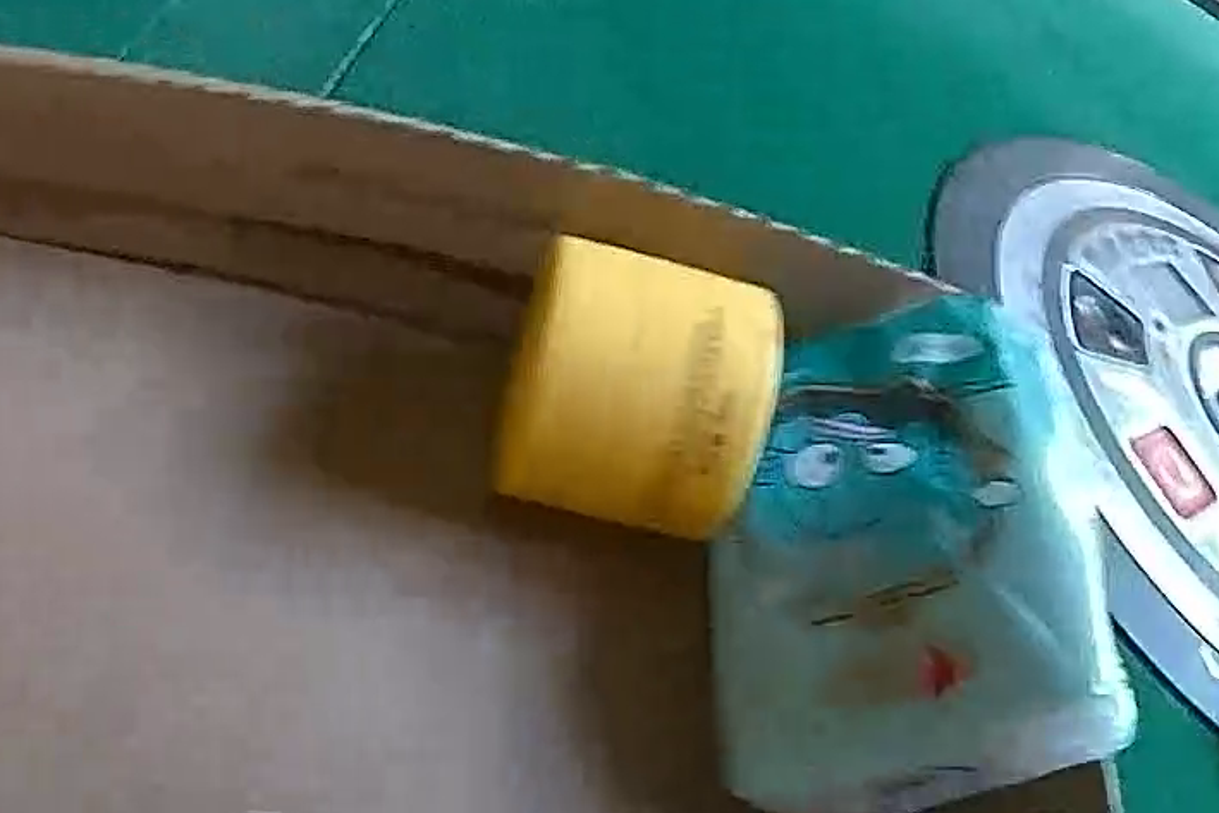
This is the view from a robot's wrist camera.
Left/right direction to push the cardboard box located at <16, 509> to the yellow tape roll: right.
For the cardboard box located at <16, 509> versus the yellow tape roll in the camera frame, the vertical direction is down.
